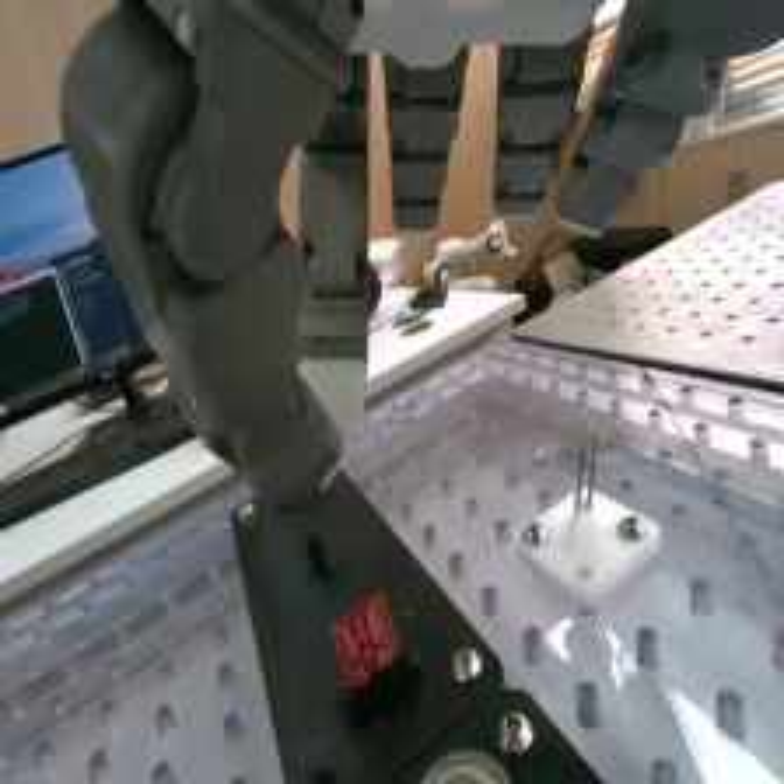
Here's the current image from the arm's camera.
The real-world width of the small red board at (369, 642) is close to 1.9 centimetres.
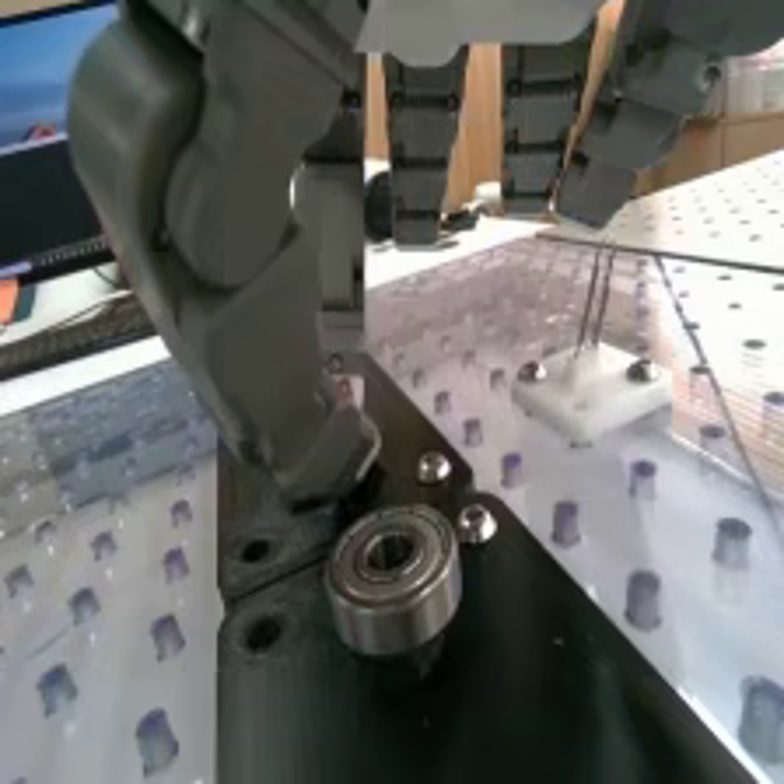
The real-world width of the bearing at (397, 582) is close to 2.3 centimetres.
